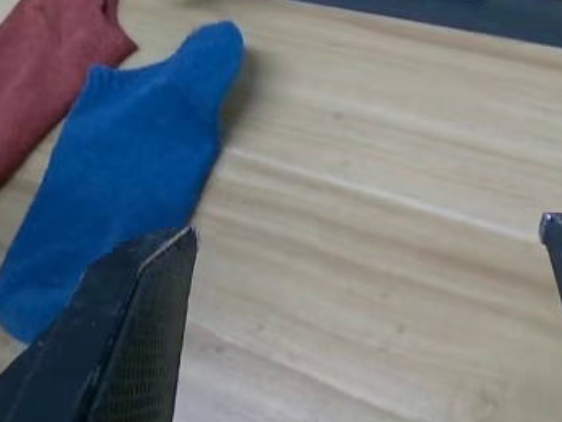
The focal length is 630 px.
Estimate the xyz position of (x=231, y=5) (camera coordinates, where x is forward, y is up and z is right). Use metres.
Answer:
(0.366, 0.121, -0.029)

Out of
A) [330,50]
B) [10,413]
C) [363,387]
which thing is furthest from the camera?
[330,50]

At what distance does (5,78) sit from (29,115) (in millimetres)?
40

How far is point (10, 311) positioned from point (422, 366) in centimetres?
17.0

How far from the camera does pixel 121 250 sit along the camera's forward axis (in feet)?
0.290

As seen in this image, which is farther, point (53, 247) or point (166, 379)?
point (53, 247)

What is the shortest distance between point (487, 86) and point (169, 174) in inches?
6.21

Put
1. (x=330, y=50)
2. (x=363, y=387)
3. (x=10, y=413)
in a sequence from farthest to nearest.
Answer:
(x=330, y=50) → (x=363, y=387) → (x=10, y=413)

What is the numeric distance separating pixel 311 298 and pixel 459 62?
0.142 metres

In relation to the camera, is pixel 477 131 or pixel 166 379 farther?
pixel 477 131

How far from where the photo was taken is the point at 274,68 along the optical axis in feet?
1.085

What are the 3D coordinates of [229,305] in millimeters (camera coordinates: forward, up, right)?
(265, -39, -21)

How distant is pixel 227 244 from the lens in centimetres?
28.2

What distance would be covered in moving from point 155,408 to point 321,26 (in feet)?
0.947

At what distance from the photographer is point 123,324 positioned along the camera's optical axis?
7.1 cm

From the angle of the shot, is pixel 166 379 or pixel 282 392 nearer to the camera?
pixel 166 379

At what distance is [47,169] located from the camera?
1.035 ft

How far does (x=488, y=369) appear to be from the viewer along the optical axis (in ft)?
0.734

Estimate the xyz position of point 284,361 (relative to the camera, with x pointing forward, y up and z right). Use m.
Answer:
(0.245, -0.058, 0.002)

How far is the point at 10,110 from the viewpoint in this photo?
352mm

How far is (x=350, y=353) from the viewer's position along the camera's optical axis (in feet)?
0.789

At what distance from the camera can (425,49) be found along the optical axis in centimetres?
31.3

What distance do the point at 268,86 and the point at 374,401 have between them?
17.0 cm
